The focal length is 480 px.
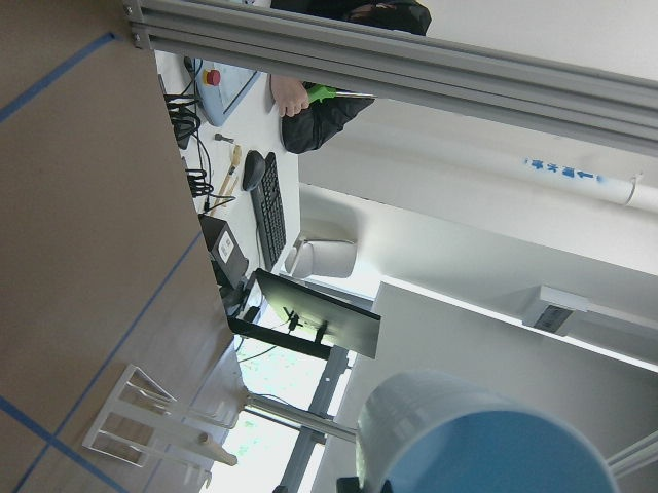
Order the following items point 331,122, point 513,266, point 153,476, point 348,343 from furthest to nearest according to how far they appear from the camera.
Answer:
point 513,266
point 331,122
point 348,343
point 153,476

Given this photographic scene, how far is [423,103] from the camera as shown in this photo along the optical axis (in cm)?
49.6

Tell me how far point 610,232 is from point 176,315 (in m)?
2.23

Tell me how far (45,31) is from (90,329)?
384 millimetres

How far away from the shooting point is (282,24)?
0.48 meters

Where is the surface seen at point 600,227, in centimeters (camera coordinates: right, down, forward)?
(134.7, -10.8, 237.0)

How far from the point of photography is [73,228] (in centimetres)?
56.9

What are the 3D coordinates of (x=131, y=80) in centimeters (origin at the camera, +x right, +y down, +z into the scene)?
(-24.5, -20.8, 58.9)

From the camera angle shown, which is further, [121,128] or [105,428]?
[105,428]

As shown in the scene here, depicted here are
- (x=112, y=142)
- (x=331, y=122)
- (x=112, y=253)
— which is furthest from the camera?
(x=331, y=122)

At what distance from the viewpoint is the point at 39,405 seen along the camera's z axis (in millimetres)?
604

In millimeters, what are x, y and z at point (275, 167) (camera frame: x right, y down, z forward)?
(-163, -243, 1428)

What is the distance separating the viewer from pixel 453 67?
46.1 cm

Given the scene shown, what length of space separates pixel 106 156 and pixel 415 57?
15.18 inches

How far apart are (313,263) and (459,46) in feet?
7.74

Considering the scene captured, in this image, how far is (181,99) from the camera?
880 mm

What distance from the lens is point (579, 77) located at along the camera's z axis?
1.448 feet

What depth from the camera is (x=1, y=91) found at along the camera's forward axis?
43.0 cm

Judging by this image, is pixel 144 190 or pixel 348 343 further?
pixel 348 343

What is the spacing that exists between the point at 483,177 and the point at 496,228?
0.33 m

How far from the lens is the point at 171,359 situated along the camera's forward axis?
3.068ft

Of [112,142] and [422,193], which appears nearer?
[112,142]

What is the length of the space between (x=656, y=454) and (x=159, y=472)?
1.01 meters
